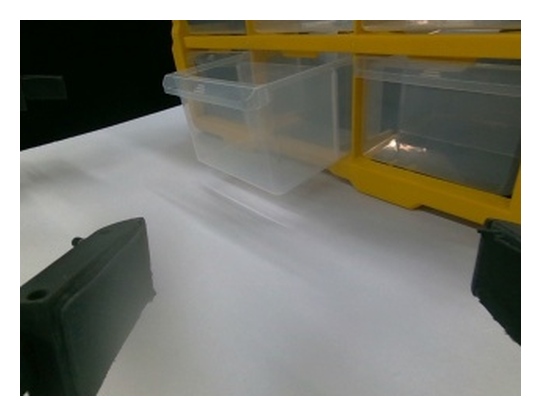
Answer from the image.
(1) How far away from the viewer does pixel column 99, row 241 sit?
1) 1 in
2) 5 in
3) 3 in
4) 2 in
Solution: 3) 3 in
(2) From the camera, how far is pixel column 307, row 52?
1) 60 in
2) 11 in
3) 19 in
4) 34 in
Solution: 2) 11 in
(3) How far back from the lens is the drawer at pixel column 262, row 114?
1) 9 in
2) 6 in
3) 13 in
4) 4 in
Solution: 1) 9 in
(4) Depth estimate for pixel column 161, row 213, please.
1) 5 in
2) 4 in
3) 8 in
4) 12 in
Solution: 4) 12 in
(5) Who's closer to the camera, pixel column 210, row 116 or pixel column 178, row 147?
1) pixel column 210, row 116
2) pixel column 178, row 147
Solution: 1) pixel column 210, row 116
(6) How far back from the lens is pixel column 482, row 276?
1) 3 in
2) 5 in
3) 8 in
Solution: 1) 3 in
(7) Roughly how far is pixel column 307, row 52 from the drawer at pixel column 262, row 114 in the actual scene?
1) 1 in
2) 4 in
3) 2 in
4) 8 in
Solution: 2) 4 in
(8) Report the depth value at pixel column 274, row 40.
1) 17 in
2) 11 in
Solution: 2) 11 in
